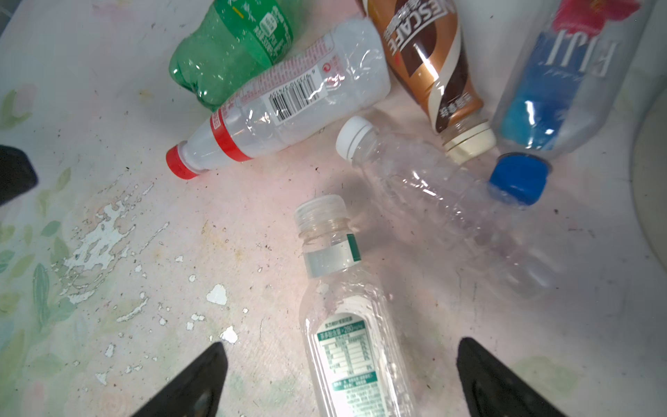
Sweeping your eyes across this photo in one direction, from which side, right or left, should you start so that the white bottle at pixel (334, 80) is seen before the blue-labelled bottle at pixel (573, 64)? Answer in JSON. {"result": "left"}
To pass between the white bottle at pixel (334, 80) and the blue-labelled bottle at pixel (573, 64) without going around either, which side of the white bottle at pixel (334, 80) should the fingers skim past, left or right? Answer in JSON. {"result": "right"}
